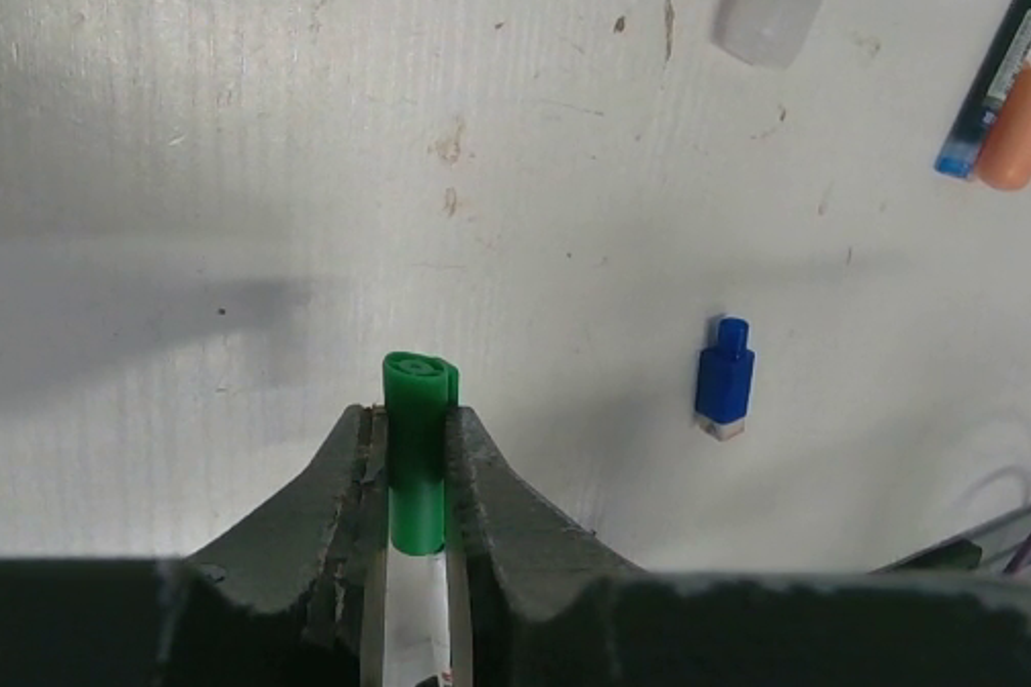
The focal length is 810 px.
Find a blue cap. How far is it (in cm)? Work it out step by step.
Location: (725, 375)
Opposite edges: (716, 436), (732, 318)
Apparent span = √((732 - 716)² + (436 - 318)²) = 119 px
Real span ≈ 4.0 cm
Depth = focal length × real span / apparent span = 810 × 4.0 / 119 = 27.2 cm
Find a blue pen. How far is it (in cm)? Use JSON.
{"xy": [1013, 52], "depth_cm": 27.2}
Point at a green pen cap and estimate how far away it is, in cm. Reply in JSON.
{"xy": [418, 452], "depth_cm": 14.2}
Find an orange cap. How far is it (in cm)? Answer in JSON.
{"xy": [1021, 129], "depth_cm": 27.8}
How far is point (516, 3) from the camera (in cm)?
17.5
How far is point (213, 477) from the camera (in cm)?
18.0
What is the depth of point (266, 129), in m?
0.157
